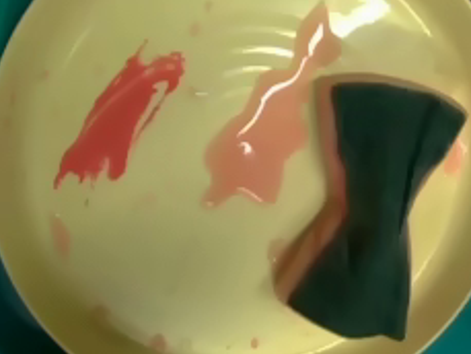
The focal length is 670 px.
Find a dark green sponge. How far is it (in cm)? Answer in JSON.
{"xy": [369, 213], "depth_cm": 23.9}
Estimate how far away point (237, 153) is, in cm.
24.7
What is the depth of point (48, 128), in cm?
23.1
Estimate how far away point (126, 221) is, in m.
0.248
